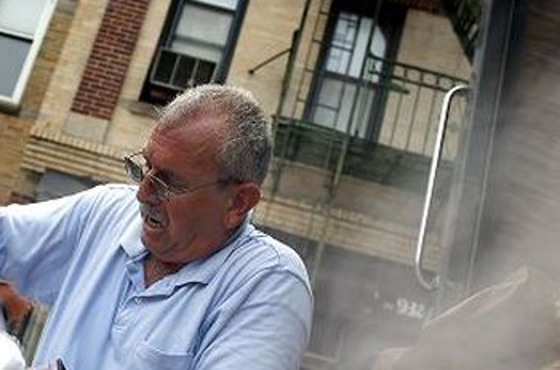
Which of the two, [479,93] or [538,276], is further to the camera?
[479,93]

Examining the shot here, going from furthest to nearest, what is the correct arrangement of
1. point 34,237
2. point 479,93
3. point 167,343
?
point 479,93 → point 34,237 → point 167,343

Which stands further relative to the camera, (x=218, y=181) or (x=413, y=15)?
(x=413, y=15)

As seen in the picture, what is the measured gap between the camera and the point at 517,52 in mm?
2770

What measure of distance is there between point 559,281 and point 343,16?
7.48 m

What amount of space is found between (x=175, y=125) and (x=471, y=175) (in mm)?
1338

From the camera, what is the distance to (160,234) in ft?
5.70

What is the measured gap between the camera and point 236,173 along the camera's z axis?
176 cm

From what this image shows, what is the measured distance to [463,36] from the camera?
8093 millimetres

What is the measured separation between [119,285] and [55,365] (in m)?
0.39

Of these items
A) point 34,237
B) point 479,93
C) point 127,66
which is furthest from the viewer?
point 127,66

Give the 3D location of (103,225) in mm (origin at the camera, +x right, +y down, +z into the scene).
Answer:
(-533, 119, 1977)

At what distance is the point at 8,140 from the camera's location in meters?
8.61

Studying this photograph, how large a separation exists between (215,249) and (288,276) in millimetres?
230

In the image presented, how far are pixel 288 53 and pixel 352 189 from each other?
1841mm

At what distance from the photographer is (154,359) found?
5.06ft

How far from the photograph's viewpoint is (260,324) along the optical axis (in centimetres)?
156

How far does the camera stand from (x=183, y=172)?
1720 mm

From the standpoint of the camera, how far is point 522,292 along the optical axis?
170cm

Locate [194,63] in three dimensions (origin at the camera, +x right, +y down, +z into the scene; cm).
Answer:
(-108, -150, 845)

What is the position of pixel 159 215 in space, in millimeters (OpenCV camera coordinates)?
(-316, 79, 1735)

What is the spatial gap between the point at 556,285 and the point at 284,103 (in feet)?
21.4
